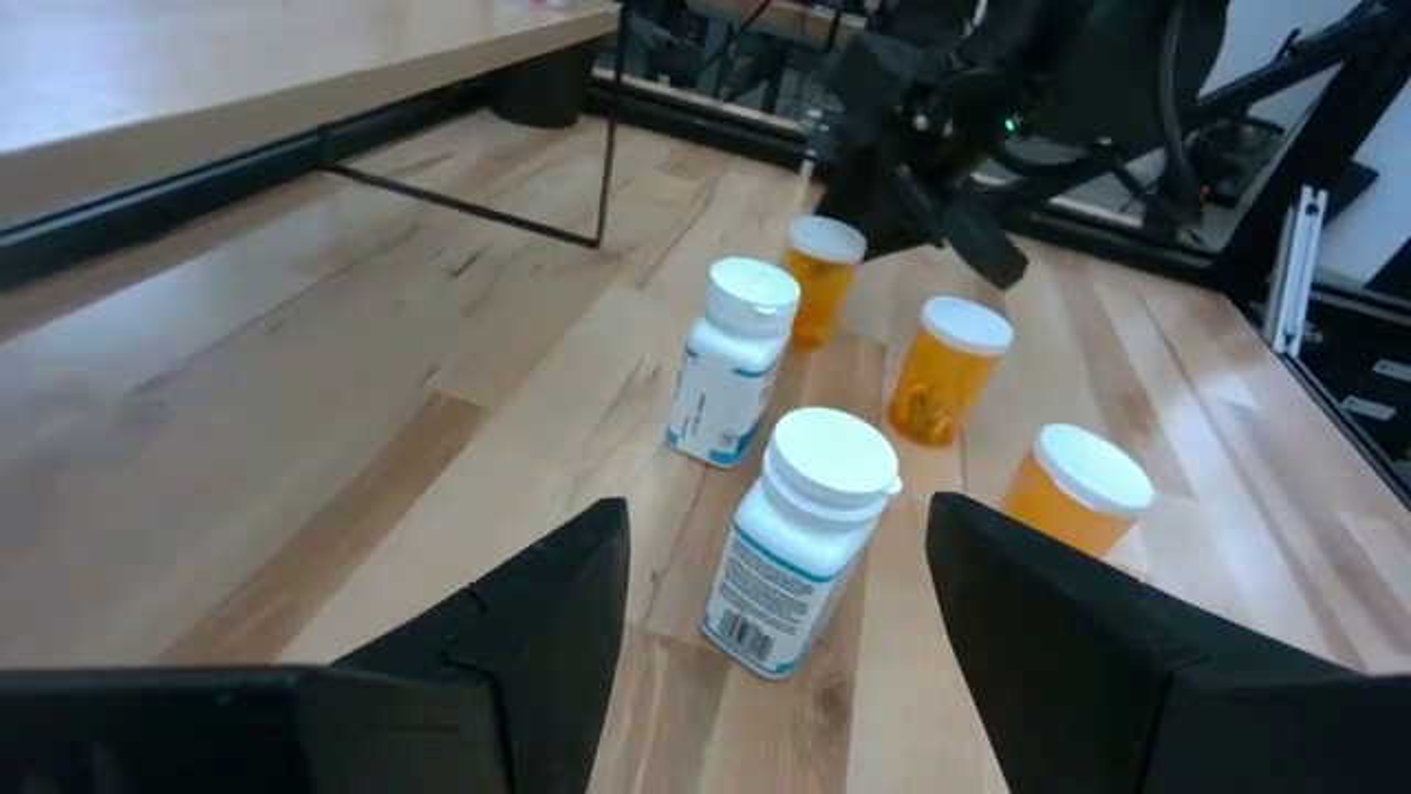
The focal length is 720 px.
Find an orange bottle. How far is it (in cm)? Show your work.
Position in the image: (949, 365)
Edge pixels: (910, 437), (977, 303)
Size in pixels = sqrt((977 - 910)^2 + (437 - 303)^2) = 150 px
Actual size ≈ 7.6 cm
Distance = focal length * actual size / size in pixels = 720 * 7.6 / 150 = 36.5 cm
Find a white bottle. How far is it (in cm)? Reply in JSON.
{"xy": [805, 541], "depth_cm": 21.2}
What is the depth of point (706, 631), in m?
0.25
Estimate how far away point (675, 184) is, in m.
0.61
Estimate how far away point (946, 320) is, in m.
0.35
